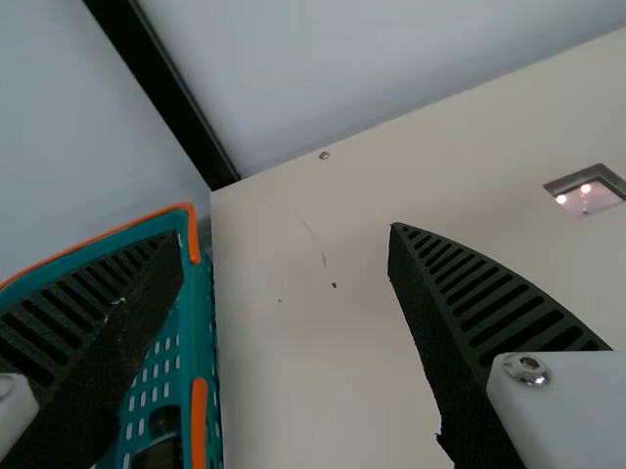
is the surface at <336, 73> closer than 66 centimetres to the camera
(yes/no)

yes

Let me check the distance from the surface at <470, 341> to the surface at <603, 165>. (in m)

0.400 metres

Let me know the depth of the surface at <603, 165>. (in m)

0.377 metres

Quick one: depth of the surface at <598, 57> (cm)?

47.7 centimetres

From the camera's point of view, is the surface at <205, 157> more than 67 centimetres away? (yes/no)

no

